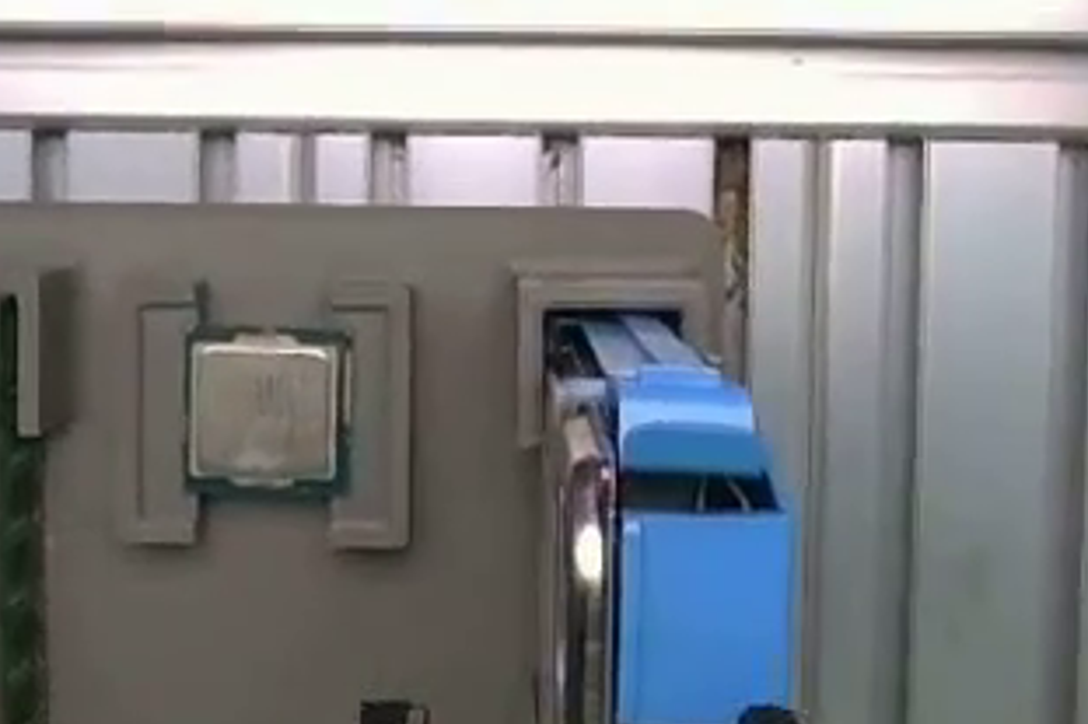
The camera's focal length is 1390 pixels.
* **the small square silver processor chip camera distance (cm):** 30
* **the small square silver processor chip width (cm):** 3
